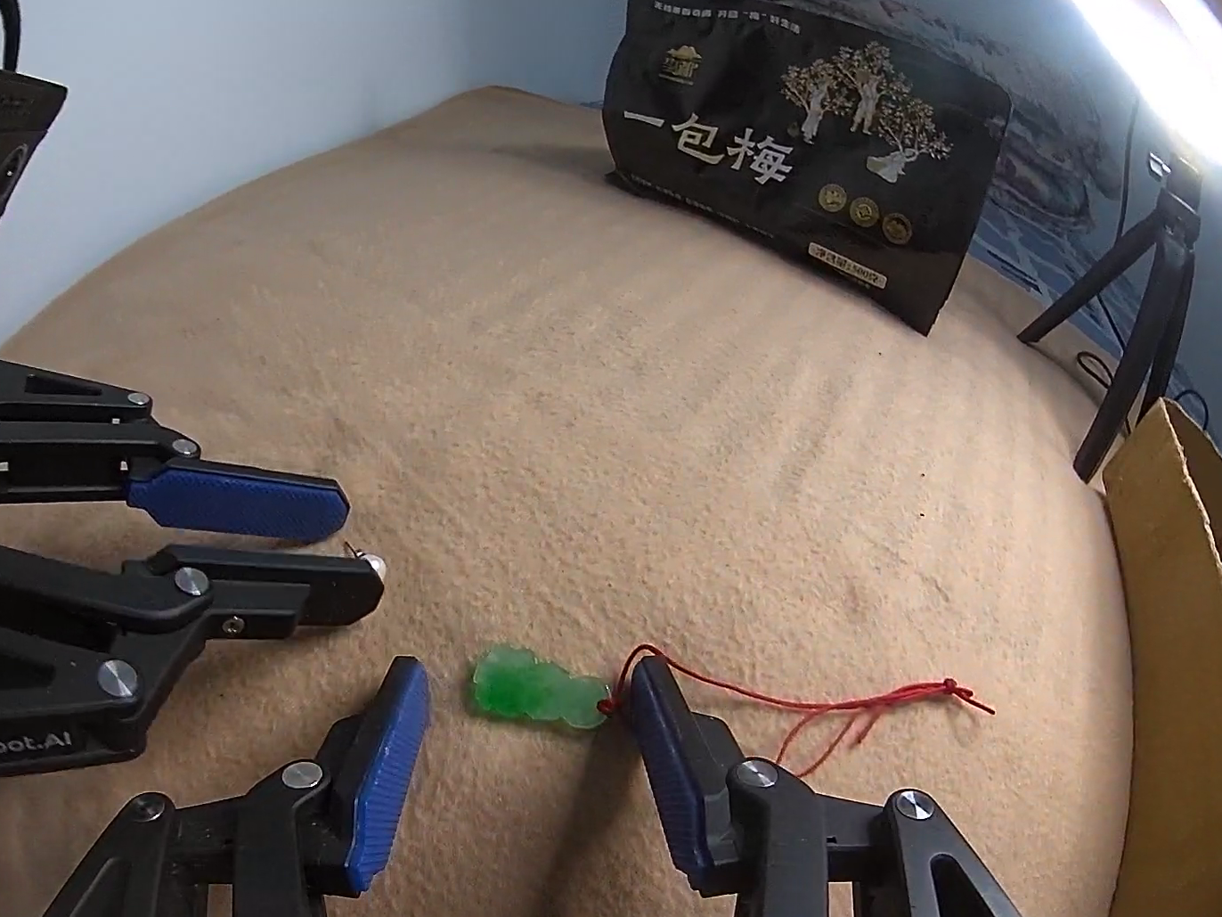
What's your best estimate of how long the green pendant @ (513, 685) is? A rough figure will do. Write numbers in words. Three centimetres.
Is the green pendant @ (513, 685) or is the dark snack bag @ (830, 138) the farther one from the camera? The dark snack bag.
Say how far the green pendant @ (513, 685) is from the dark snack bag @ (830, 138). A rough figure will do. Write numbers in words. Thirty centimetres.
